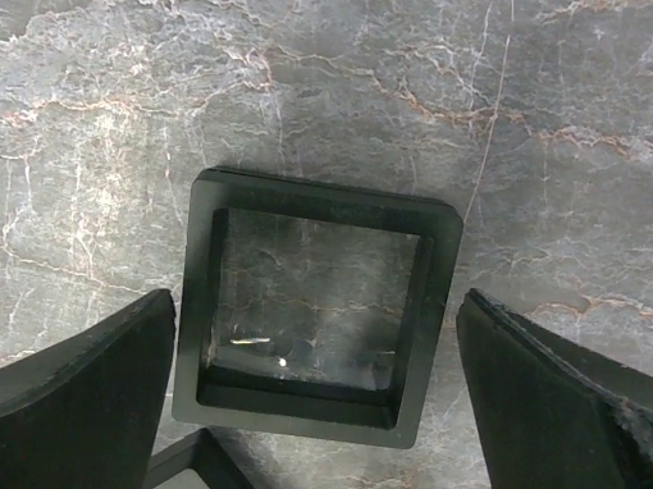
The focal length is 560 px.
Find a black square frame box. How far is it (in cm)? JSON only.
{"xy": [227, 398], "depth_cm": 16.5}
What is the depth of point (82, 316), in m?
0.17
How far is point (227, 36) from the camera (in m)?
0.15
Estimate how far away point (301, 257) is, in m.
0.16
